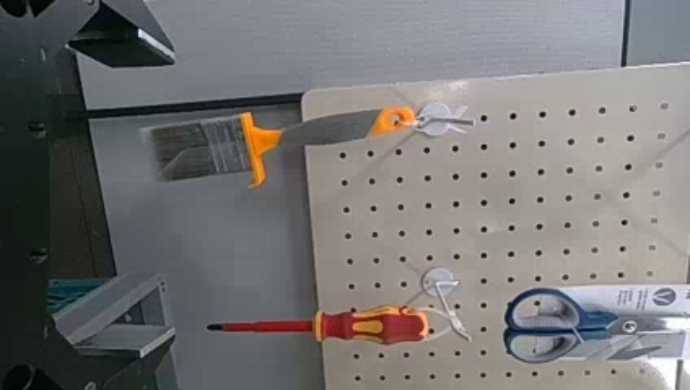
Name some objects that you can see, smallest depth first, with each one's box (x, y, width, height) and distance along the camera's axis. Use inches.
1. blue handled scissors: [504, 288, 186, 76]; 11.5 in
2. red yellow screwdriver: [207, 306, 223, 38]; 11.8 in
3. beige pegboard: [303, 65, 387, 325]; 14.1 in

